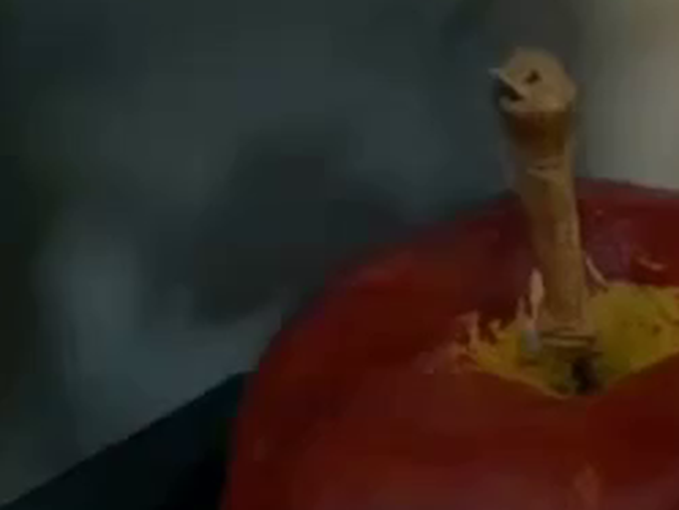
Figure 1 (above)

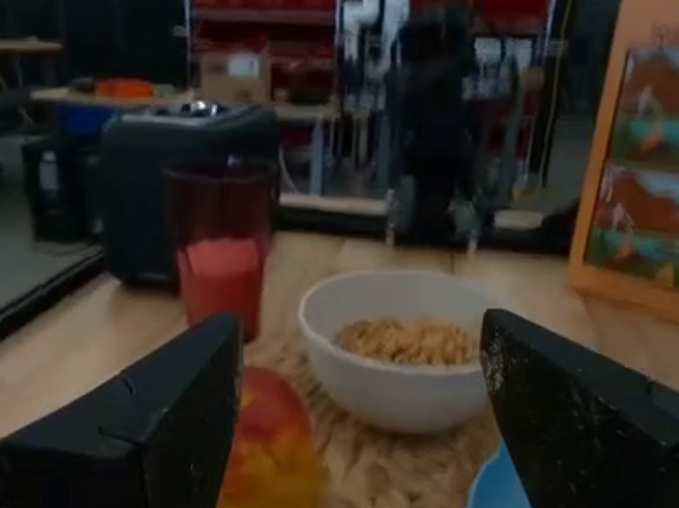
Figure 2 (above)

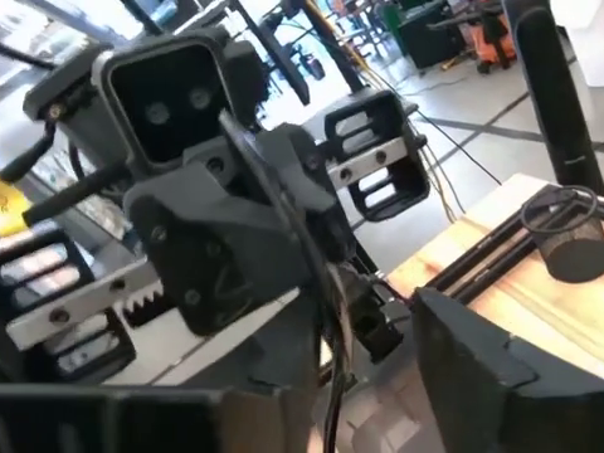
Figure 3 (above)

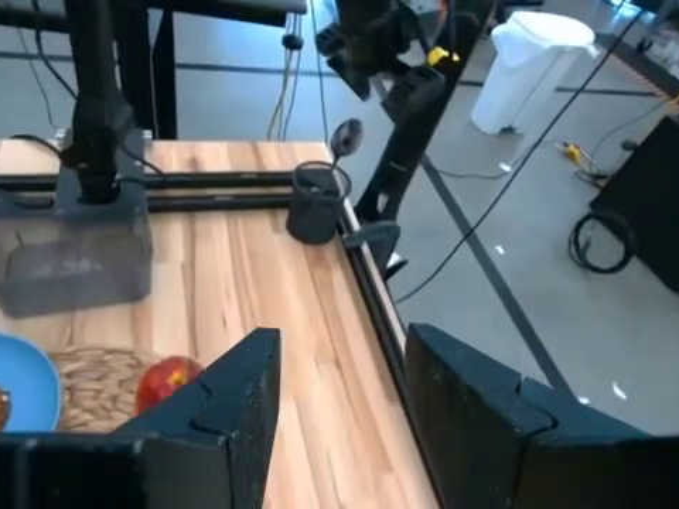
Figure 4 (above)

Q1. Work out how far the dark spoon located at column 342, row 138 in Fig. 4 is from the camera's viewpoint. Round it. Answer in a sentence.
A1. I'd estimate 72 cm.

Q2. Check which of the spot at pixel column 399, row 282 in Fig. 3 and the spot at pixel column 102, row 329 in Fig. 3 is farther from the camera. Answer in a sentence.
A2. It's the spot at pixel column 399, row 282 in Fig. 3.

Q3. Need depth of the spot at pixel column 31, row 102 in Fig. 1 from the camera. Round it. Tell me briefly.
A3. Close to 22 cm.

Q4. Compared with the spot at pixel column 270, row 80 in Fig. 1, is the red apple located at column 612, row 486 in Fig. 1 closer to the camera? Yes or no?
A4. yes

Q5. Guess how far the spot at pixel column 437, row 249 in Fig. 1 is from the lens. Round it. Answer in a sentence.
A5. It's roughly 9 cm from the lens.

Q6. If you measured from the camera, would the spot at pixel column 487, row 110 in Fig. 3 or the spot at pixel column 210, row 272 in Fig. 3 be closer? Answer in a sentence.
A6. The spot at pixel column 210, row 272 in Fig. 3 is nearer.

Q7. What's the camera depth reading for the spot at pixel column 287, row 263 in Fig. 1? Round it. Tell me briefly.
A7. About 23 cm from the camera.

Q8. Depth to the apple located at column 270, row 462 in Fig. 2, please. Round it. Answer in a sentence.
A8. I'd say 25 cm.

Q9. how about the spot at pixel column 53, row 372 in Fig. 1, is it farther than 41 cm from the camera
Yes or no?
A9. no

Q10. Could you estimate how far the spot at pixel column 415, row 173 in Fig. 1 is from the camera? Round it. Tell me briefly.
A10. Close to 23 cm.

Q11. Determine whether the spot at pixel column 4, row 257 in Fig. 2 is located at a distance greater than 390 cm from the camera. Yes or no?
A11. no

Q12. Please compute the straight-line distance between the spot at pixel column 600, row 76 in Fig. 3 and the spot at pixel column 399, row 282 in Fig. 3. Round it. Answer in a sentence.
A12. They're about 248 cm apart.

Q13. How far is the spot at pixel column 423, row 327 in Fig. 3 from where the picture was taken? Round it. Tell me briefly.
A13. 10 cm from the camera.

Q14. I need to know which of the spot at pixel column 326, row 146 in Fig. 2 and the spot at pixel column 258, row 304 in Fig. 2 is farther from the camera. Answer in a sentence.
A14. The spot at pixel column 326, row 146 in Fig. 2 is the farther one.

